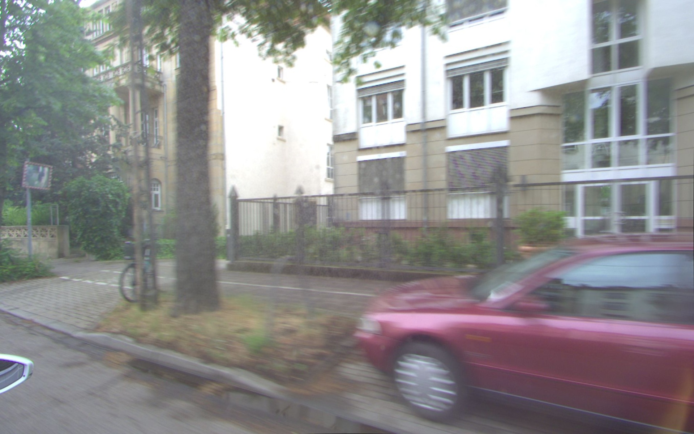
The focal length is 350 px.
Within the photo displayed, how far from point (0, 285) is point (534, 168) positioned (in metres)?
16.0

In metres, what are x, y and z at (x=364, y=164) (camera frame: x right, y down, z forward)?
(0.73, -2.42, 15.08)

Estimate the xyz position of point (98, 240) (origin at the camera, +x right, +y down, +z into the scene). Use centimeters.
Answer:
(-977, 63, 1394)

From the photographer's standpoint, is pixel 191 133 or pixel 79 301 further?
pixel 79 301

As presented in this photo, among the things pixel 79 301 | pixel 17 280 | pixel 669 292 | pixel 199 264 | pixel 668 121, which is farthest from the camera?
pixel 668 121

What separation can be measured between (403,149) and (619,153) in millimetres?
8196

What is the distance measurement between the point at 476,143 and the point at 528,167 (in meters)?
1.91

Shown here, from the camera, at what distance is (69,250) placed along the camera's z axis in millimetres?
15877

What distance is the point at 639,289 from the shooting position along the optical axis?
10.4 feet

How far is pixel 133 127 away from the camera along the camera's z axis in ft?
18.4

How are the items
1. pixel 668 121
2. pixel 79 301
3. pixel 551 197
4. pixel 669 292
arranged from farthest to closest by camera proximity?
pixel 668 121
pixel 551 197
pixel 79 301
pixel 669 292

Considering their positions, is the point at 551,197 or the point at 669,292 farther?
the point at 551,197

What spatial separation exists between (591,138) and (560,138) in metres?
0.91

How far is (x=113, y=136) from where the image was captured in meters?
21.0

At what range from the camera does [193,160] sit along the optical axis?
519 centimetres

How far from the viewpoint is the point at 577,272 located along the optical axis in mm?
2461

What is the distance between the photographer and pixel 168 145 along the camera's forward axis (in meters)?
21.5

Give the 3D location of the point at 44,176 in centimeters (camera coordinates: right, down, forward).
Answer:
(-906, -136, 1061)

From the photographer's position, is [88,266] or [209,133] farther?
[88,266]

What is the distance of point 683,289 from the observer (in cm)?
217

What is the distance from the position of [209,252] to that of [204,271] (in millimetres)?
263

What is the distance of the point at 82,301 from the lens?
23.5ft

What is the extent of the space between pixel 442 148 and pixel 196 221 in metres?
10.4
